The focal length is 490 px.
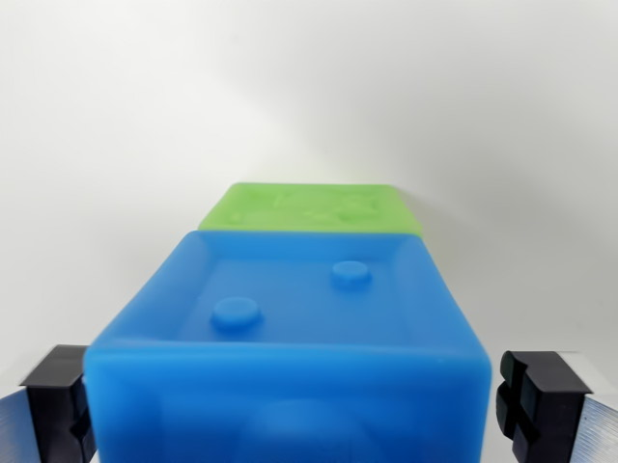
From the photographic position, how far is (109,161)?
0.529 feet

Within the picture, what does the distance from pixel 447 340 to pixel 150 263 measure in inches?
4.97

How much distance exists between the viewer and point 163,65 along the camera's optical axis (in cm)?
15.3

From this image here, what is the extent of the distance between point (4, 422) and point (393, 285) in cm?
7.0

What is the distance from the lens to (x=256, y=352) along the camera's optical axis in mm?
64

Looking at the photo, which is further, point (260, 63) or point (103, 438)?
point (260, 63)

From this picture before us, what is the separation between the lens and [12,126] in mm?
158

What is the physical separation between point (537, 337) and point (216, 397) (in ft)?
0.479

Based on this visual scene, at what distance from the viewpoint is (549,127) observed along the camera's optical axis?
157mm

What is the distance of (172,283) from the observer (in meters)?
0.084

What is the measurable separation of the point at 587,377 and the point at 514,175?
0.272ft

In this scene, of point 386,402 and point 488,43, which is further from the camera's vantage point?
point 488,43

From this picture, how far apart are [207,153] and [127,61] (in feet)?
0.119

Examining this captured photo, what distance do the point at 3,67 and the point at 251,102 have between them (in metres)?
0.078

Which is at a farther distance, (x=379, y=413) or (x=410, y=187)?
(x=410, y=187)

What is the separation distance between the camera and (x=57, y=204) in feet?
0.542

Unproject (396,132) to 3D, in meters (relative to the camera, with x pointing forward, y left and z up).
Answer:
(0.158, -0.026, 0.032)

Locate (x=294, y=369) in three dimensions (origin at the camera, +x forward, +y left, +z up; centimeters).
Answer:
(6.4, 0.3, -1.8)

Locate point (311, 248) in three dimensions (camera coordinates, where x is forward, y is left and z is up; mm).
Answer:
(106, 1, -3)

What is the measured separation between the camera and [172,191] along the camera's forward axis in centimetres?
16.4

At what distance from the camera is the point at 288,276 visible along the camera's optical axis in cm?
9.1
